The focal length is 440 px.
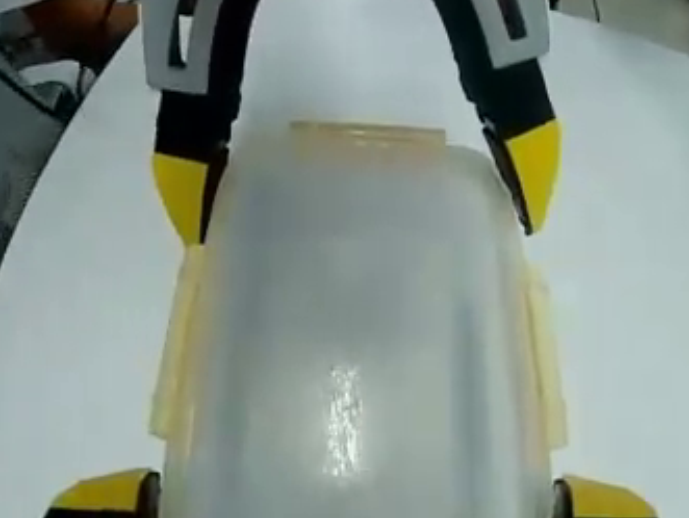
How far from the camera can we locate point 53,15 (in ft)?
1.565

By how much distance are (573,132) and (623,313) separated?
0.488 feet

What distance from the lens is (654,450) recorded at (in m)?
0.170

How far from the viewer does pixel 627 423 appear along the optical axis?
17.8 centimetres

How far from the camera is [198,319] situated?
151 millimetres

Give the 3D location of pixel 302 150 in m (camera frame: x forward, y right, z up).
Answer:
(0.190, -0.018, 0.048)

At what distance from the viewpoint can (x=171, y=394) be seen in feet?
0.443

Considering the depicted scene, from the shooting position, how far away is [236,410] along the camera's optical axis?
0.141 m

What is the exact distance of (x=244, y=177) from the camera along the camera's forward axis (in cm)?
18.2

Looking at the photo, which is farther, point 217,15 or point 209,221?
point 209,221

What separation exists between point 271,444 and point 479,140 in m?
0.229

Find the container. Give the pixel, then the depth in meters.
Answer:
(350,402), 0.145 meters

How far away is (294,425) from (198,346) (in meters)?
0.043

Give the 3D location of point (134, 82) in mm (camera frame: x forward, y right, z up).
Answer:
(306, -170, 143)

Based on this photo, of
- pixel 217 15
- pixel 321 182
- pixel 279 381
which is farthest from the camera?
pixel 321 182

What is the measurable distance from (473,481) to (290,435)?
0.064 metres

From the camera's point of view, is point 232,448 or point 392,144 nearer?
point 232,448

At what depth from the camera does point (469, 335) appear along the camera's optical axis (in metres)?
0.156
